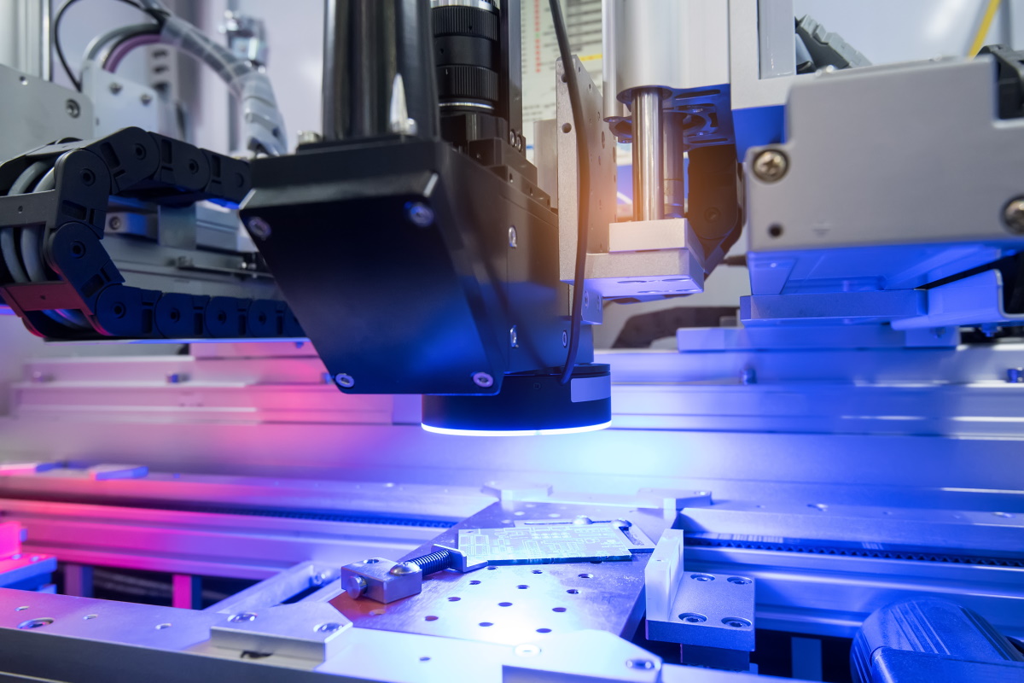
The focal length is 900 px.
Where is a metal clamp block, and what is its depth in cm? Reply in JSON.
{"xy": [381, 580], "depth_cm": 42.2}
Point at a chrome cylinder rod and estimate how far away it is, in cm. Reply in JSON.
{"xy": [647, 154], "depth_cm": 40.3}
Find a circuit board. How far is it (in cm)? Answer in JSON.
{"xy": [544, 545], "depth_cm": 49.5}
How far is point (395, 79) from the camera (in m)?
0.326
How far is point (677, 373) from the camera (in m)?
0.666
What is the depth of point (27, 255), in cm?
44.0
